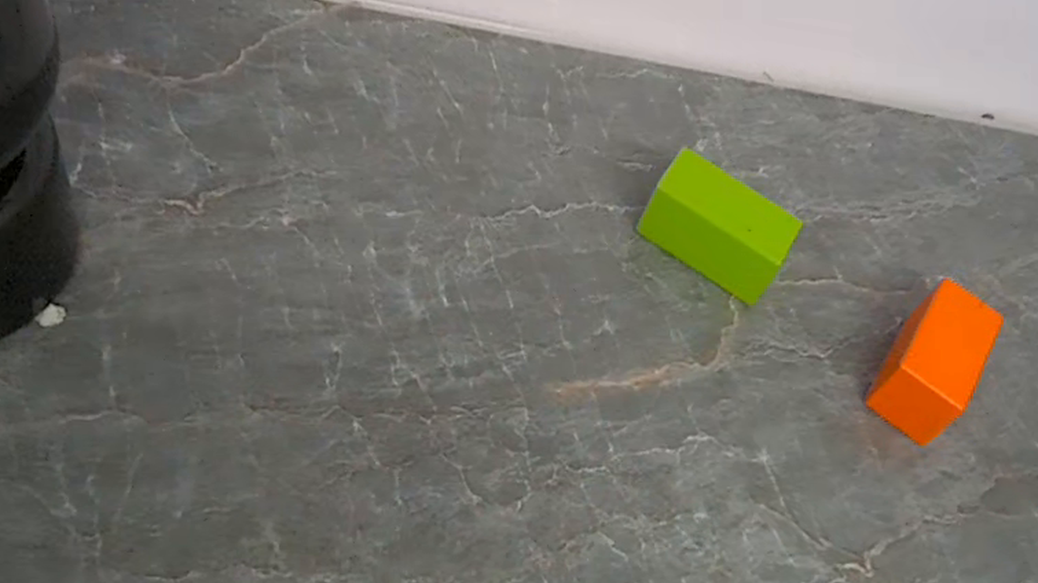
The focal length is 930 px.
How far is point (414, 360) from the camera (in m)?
0.35
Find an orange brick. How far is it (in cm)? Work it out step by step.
Location: (935, 363)
Opposite edges: (900, 430), (973, 294)
Apparent span = √((973 - 900)² + (430 - 294)²) = 154 px
Physical span ≈ 6.4 cm
Depth = focal length · physical span / apparent span = 930 · 6.4 / 154 = 38.6 cm
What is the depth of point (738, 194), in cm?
39.6
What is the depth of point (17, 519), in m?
0.29
